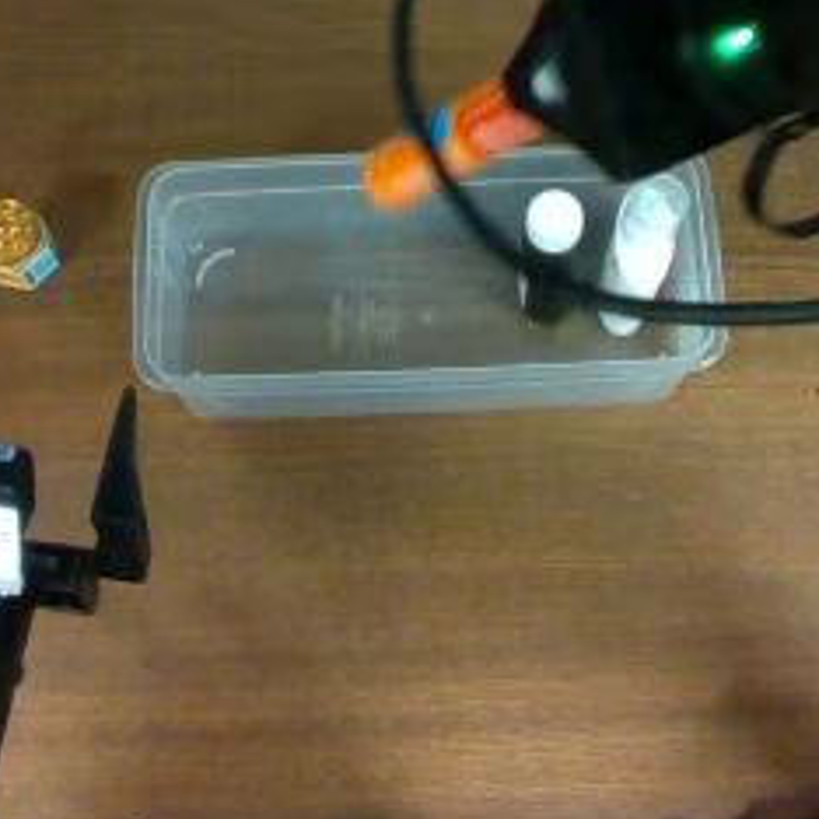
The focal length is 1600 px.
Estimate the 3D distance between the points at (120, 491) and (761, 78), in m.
0.378
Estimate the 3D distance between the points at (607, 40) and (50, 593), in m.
0.389
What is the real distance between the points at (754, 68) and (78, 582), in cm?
39.4
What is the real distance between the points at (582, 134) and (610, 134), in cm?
5.2
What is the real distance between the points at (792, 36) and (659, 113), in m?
0.056
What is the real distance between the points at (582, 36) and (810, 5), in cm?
7.4
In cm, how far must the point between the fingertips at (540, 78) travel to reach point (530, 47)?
3.4
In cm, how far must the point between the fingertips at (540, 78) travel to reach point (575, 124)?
5.2
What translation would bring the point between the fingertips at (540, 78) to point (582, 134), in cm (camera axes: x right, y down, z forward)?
1.1, 2.3, -5.1
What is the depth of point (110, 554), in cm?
72.0
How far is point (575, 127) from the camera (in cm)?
54.4
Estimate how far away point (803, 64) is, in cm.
46.0
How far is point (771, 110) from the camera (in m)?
0.483
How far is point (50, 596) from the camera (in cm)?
71.8
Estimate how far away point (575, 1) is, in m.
0.480
